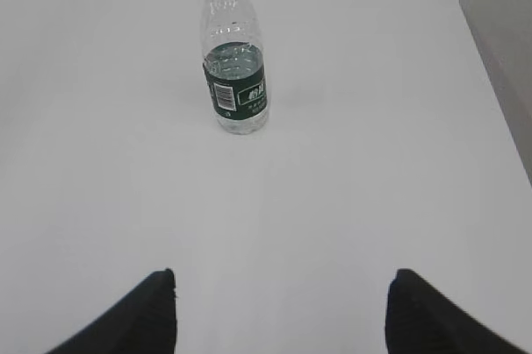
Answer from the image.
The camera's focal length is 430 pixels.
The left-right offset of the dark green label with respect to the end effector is 3 centimeters left.
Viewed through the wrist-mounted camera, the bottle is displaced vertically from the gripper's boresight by 4 centimeters up.
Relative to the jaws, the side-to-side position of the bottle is 4 centimeters left.
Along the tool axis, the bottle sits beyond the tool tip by 32 centimeters.
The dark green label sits 43 centimeters from the camera.
